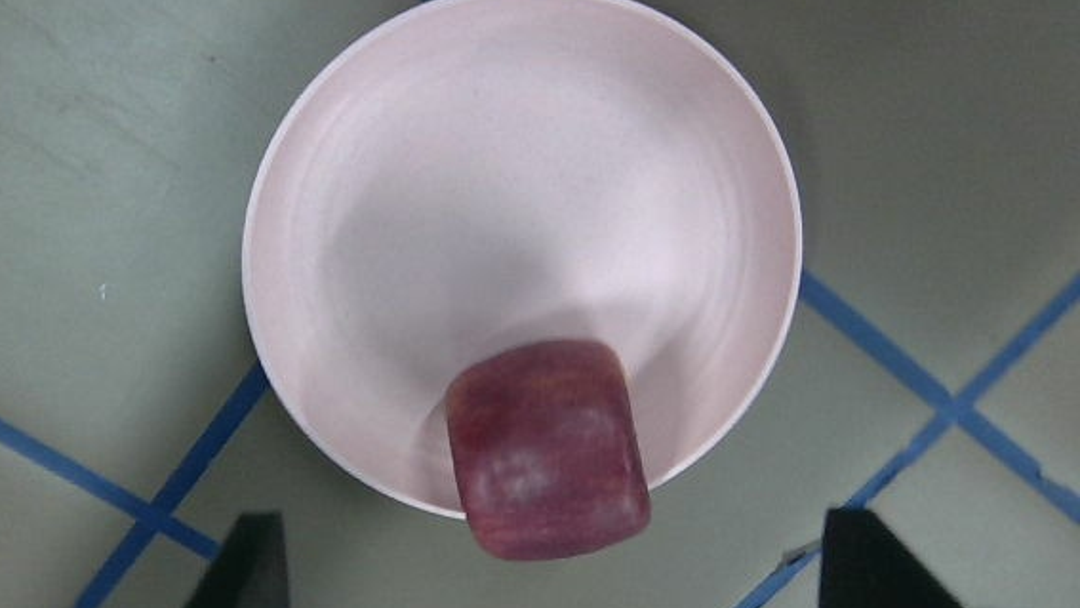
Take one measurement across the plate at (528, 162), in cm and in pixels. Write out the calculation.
Actual span ≈ 19.2 cm
Opposite edges: (245, 285), (797, 203)
Span in pixels = √((797 − 245)² + (285 − 203)²) = 558 px
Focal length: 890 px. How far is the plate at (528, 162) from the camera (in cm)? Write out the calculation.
Distance from the camera = focal length × actual span / span in pixels = 890 × 19.2 / 558 = 30.6 cm
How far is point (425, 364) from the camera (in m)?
0.35
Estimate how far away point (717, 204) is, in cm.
32.6
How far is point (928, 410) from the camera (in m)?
0.37
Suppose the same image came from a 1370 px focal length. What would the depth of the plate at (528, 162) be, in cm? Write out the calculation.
Distance from the camera = focal length × actual span / span in pixels = 1370 × 19.2 / 558 = 47.1 cm
